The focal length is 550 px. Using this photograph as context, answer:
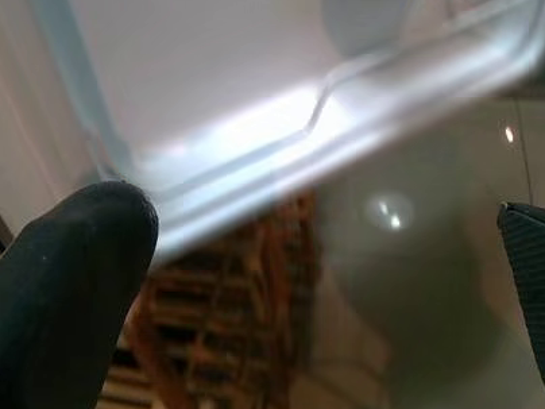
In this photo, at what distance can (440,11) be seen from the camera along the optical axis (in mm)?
356

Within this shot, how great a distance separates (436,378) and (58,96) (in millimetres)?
853

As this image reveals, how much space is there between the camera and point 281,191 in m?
0.296

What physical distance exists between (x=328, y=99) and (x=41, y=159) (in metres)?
0.169

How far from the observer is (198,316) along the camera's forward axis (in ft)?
1.839

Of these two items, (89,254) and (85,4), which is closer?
(89,254)

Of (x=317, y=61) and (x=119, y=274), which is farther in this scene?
(x=317, y=61)

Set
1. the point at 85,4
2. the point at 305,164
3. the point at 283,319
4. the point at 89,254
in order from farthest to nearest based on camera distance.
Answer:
the point at 283,319 > the point at 305,164 > the point at 85,4 > the point at 89,254

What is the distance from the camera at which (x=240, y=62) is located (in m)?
0.313

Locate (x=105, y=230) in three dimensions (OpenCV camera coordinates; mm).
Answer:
(-25, 4, 82)

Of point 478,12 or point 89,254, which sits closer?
point 89,254

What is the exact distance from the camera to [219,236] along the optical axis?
290 mm

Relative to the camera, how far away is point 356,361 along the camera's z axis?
964 mm

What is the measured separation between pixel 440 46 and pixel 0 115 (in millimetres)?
269

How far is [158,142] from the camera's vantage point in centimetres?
31.0

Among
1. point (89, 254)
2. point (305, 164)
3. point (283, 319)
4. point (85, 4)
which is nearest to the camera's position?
point (89, 254)

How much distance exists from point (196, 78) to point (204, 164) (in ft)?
0.157

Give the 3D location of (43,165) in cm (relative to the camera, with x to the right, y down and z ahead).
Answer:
(-10.4, -1.8, 25.0)

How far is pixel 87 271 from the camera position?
7.4cm

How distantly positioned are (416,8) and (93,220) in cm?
32.3

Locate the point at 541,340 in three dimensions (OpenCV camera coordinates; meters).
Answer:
(0.044, 0.022, 0.092)

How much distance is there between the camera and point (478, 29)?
36.1 centimetres

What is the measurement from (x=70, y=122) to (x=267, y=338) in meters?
0.571
